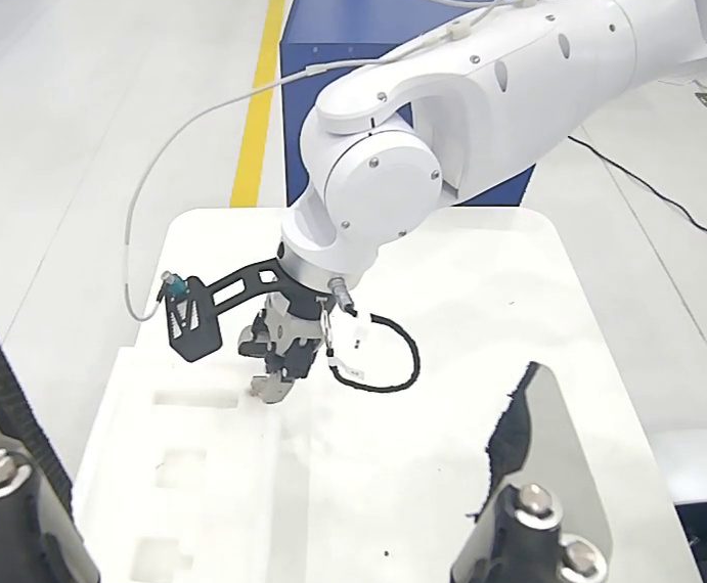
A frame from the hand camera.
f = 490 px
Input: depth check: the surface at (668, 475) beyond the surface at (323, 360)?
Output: yes
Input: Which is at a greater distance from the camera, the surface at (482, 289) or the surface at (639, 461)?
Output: surface at (482, 289)
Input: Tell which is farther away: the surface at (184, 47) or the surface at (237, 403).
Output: surface at (184, 47)
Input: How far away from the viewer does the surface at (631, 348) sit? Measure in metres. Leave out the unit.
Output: 1.448
